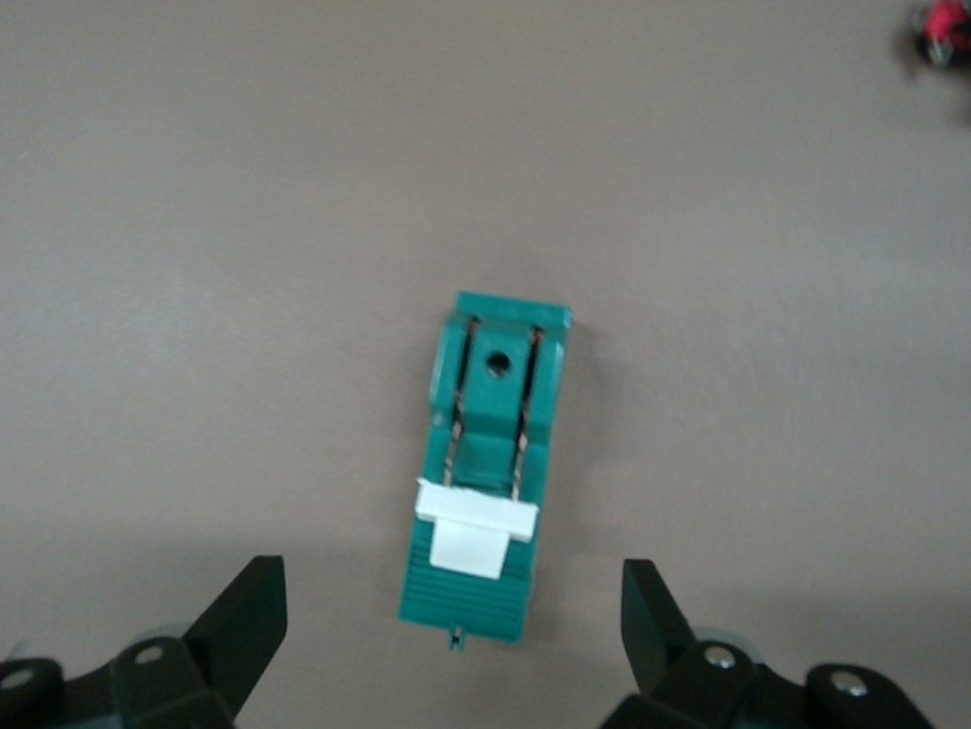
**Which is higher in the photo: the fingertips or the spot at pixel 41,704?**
the fingertips

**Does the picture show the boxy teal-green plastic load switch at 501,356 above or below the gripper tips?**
above

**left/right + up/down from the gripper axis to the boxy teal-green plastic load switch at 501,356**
right: 0.5 inches / up: 2.5 inches

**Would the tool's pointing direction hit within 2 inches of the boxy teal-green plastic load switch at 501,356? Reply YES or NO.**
NO

